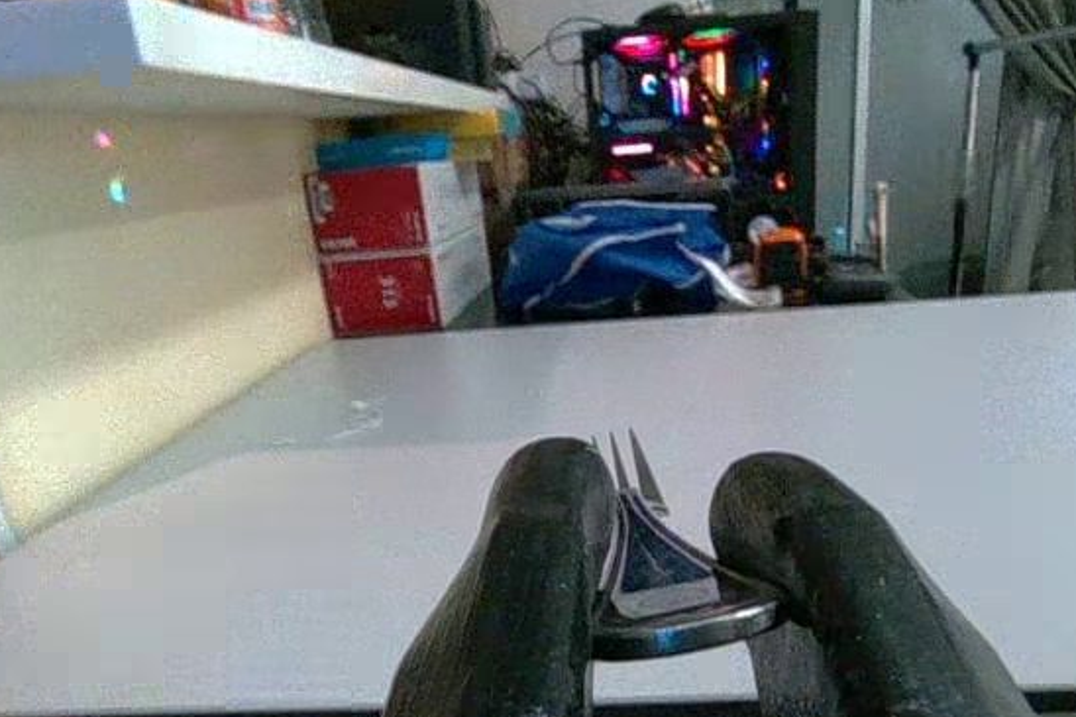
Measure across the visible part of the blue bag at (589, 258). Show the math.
True size ≈ 31.2 cm
Opposite edges: (509, 262), (727, 252)
Size in pixels = sqrt((727 - 509)^2 + (262 - 252)^2) = 218 px
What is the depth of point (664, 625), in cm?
7.8
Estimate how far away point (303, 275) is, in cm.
95.1
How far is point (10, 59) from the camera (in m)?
0.409
